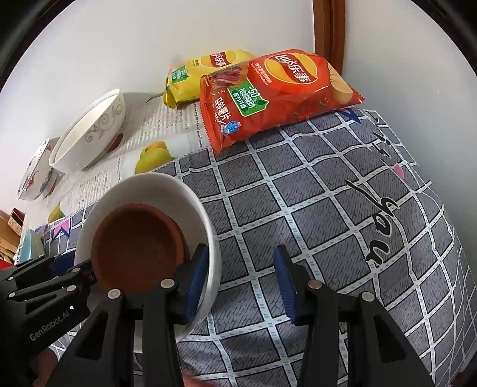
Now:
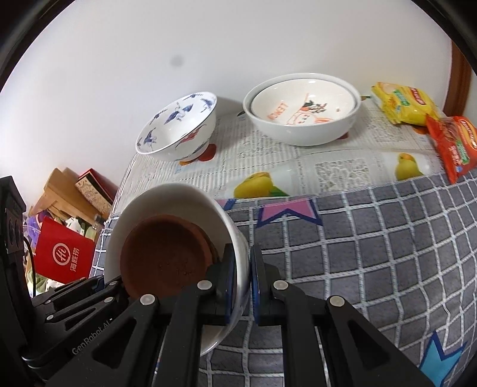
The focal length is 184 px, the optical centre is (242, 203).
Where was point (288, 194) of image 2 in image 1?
[65, 215]
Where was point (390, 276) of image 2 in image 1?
hidden
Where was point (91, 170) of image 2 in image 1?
[14, 210]
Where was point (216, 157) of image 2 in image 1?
[53, 191]
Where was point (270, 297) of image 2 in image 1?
on the gripper
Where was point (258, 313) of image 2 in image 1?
on the gripper
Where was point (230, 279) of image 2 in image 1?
on the gripper
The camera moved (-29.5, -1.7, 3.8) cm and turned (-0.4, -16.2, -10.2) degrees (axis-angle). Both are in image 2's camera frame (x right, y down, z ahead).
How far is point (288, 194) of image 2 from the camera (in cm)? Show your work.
In image 1: (65, 215)
Lens distortion: too large to triangulate
Depth: about 24.0 cm
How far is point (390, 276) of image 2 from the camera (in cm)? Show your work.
In image 1: hidden, so can't triangulate
Depth: about 14.4 cm
